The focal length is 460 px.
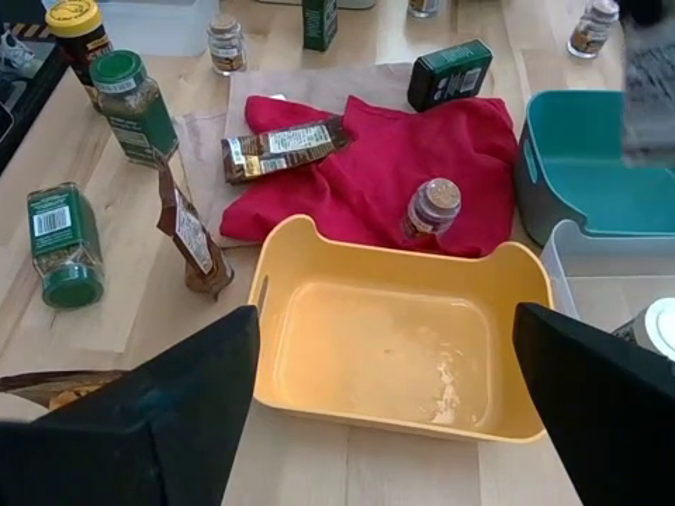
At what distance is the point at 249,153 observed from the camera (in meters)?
0.443

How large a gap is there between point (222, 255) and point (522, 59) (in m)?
0.454

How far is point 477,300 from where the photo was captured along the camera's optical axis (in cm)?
39.0

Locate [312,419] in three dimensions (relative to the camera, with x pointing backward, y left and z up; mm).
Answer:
(-344, 19, -126)

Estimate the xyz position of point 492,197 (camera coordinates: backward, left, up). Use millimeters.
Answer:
(-447, -152, 54)

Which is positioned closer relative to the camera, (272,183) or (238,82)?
(272,183)

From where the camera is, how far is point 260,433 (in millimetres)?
341

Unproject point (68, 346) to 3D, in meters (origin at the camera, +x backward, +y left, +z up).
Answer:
(-0.373, 0.221, -0.077)

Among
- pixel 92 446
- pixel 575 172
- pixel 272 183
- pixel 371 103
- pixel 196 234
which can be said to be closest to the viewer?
pixel 92 446

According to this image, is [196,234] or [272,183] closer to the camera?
[196,234]

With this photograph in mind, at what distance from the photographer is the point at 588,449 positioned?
0.261 ft

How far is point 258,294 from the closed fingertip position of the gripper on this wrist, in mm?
224

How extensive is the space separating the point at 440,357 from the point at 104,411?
0.339 metres

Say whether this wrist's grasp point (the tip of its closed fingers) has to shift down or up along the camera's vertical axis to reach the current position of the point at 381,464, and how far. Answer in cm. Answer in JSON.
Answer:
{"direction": "down", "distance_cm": 13.6}

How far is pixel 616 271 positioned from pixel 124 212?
46.8 centimetres

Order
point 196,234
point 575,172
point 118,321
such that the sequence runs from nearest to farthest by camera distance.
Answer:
point 196,234 → point 118,321 → point 575,172

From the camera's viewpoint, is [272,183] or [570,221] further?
[272,183]

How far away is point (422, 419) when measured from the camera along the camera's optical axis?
1.137 ft

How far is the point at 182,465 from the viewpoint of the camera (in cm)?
6.8

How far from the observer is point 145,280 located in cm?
40.6

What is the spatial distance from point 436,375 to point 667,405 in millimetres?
313

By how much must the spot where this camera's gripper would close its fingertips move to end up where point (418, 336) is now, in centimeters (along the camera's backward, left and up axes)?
(-27.2, -5.7, -5.1)

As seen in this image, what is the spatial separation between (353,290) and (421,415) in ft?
0.385

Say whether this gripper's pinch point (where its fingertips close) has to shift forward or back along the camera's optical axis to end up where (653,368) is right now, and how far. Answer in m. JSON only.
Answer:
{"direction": "back", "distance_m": 0.037}

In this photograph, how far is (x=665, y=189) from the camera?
471 millimetres

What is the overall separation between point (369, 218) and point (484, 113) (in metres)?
0.189

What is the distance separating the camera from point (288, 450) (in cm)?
33.6
